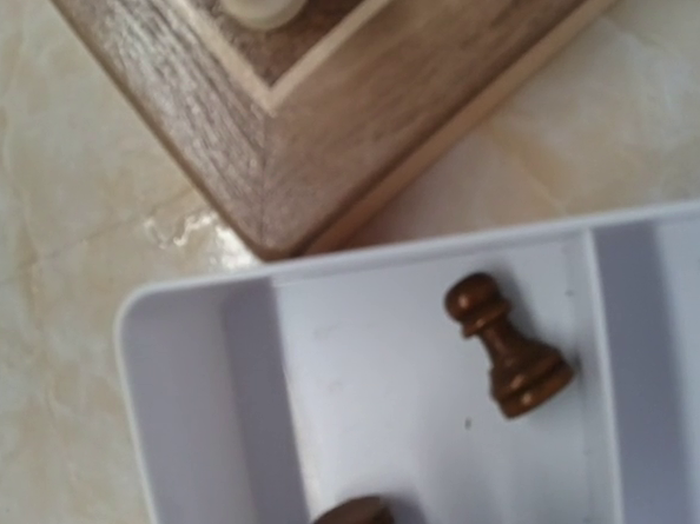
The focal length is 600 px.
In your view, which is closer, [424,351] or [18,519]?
[424,351]

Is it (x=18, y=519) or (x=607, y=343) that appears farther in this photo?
(x=18, y=519)

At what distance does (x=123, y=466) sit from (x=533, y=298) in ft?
0.36

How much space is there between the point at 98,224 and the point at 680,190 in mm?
134

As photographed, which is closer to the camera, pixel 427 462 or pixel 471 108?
pixel 471 108

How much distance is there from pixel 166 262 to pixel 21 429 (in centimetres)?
7.0

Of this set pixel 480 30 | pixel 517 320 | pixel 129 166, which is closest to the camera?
pixel 480 30

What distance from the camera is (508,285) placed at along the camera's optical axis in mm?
118

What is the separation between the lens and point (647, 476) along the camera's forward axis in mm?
113

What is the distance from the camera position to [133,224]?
0.14 meters

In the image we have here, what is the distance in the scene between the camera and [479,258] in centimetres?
12.0

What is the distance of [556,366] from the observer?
0.11 m

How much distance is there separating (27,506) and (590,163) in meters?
0.17

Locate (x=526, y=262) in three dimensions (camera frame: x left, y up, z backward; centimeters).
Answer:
(-3.5, 0.0, -11.8)

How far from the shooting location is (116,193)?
0.14 meters

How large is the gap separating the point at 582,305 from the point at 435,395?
0.116ft

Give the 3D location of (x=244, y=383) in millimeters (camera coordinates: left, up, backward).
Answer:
(24, -27, -133)

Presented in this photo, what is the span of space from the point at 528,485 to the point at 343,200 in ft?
0.23

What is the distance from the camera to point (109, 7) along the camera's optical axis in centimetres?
11.4

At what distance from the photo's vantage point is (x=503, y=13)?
0.10 metres

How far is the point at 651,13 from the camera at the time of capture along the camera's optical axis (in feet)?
0.36

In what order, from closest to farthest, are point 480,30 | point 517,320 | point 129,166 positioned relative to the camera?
point 480,30 < point 517,320 < point 129,166

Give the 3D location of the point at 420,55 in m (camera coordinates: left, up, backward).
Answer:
(-0.012, 0.035, -0.099)
